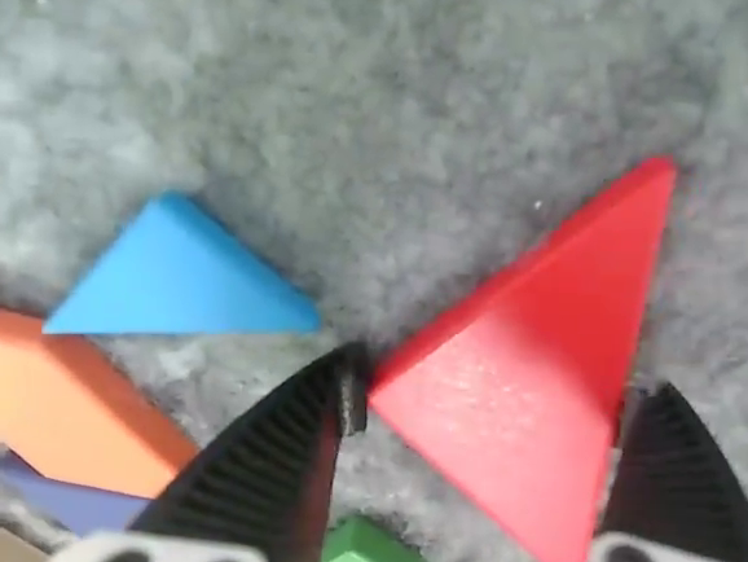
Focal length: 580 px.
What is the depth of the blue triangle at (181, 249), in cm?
10.0
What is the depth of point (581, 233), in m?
0.094
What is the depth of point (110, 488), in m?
0.121
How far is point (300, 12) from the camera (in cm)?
8.7
